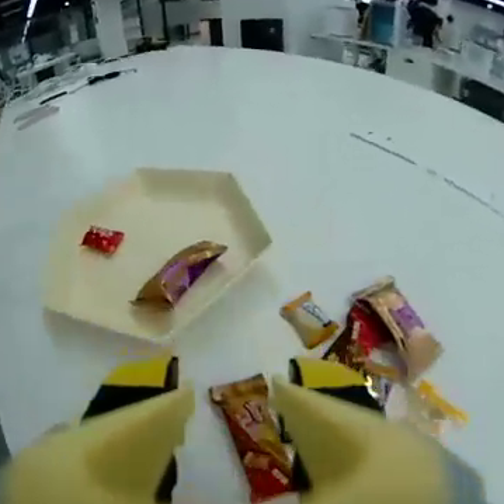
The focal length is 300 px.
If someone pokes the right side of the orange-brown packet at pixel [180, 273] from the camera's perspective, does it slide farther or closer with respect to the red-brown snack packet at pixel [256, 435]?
farther
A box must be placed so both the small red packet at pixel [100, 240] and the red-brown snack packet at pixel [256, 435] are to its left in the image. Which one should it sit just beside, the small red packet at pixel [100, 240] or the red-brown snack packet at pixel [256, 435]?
the red-brown snack packet
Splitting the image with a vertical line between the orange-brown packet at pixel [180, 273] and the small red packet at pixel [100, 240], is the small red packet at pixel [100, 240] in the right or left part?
left
